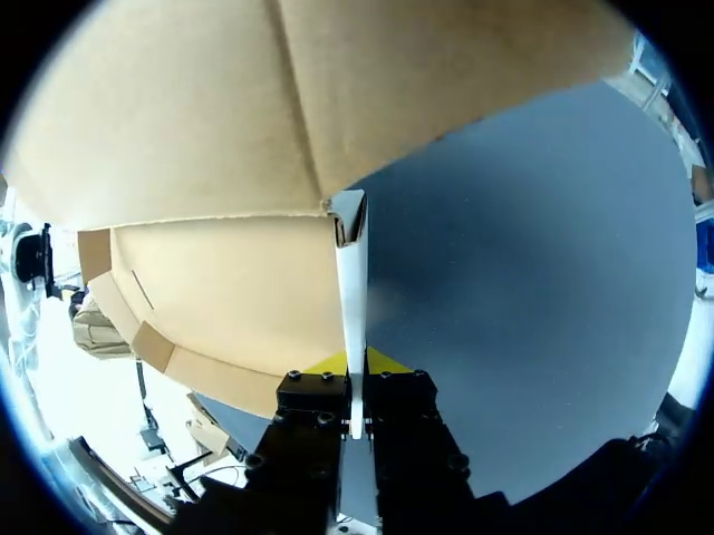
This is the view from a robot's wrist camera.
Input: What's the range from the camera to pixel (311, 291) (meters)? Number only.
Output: 0.110
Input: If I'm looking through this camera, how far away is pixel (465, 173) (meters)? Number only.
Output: 0.174
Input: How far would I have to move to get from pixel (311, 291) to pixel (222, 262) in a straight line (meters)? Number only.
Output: 0.051
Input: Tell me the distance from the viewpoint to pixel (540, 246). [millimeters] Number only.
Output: 146
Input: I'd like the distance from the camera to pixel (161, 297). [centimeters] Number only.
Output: 13.6
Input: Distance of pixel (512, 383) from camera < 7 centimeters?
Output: no
